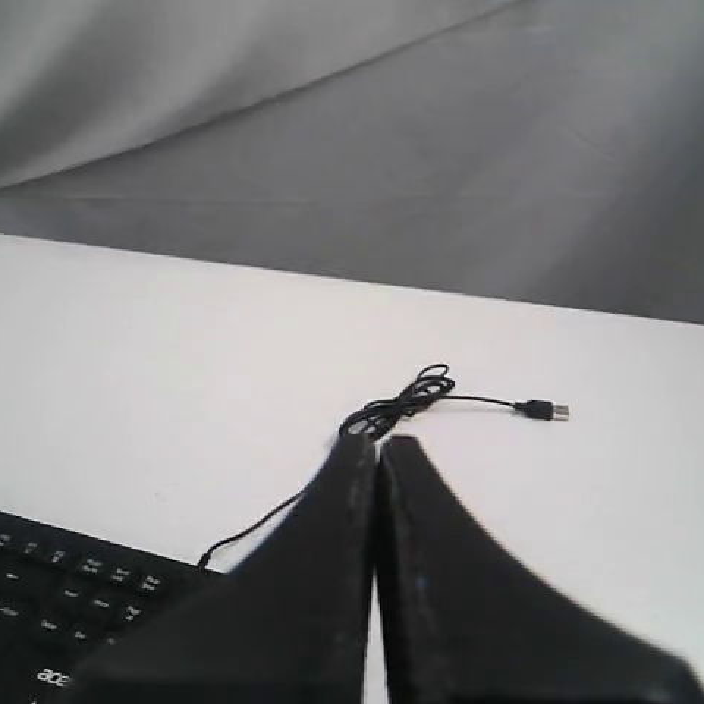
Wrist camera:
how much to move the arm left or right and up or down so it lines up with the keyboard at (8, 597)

left by 19.8 cm, then down by 21.1 cm

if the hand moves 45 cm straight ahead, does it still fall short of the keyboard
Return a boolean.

false

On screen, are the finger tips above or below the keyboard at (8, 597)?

above

